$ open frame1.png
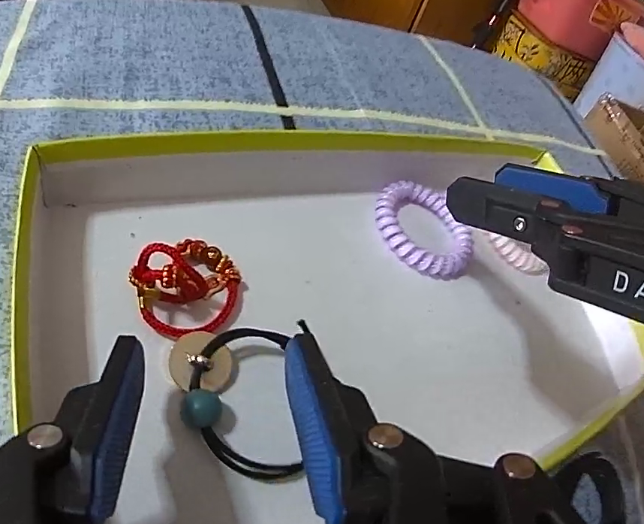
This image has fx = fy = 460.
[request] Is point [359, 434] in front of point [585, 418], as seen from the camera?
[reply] Yes.
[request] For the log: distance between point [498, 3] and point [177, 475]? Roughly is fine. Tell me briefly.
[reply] Best guess: 1.19 m.
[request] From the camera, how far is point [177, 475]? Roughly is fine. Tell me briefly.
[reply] Close to 0.13 m.
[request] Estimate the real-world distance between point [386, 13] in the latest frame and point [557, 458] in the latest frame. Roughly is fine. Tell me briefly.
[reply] Approximately 1.20 m.
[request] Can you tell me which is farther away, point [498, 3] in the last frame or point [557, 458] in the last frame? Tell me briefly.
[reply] Point [498, 3] in the last frame, I'd say.
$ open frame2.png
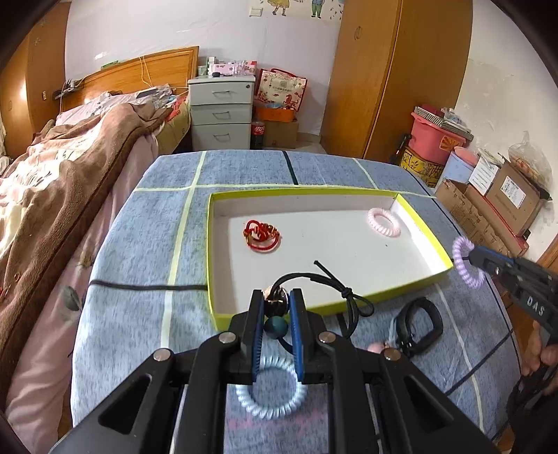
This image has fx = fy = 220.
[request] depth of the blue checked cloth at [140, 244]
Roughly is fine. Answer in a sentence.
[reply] The camera is 0.21 m from the blue checked cloth at [140, 244].
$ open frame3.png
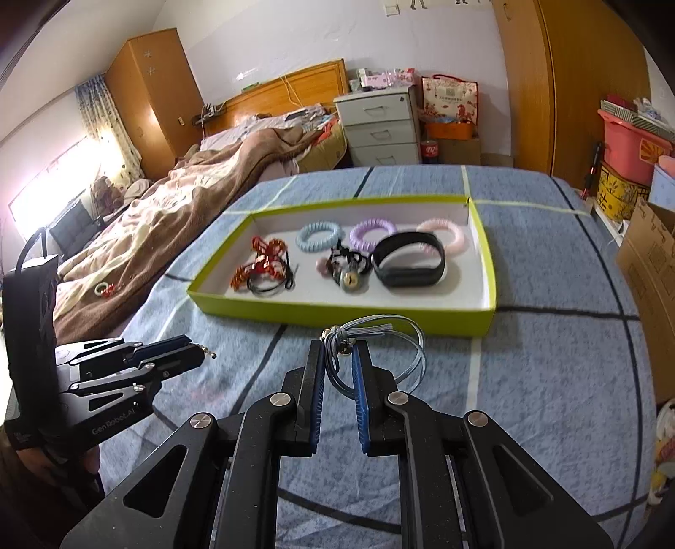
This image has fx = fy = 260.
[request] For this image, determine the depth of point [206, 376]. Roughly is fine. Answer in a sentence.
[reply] It's roughly 0.20 m from the lens.
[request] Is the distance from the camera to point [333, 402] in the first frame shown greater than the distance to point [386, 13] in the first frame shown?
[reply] No.
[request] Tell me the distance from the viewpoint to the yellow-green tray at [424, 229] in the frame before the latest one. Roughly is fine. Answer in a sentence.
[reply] The yellow-green tray at [424, 229] in the frame before the latest one sits about 0.25 m away.
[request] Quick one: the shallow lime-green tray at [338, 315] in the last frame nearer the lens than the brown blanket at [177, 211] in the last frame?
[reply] Yes.
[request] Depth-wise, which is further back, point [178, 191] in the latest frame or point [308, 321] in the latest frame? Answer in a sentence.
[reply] The more distant is point [178, 191] in the latest frame.
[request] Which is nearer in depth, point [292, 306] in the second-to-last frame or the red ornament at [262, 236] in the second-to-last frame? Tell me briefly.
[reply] Point [292, 306] in the second-to-last frame.
